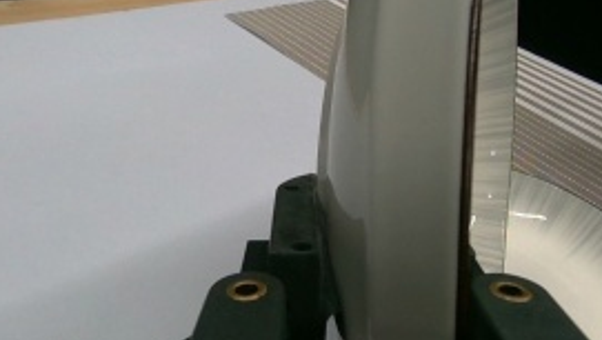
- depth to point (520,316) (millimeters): 65
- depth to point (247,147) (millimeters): 327
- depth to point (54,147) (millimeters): 289
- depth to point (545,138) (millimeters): 414
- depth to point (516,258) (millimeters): 278
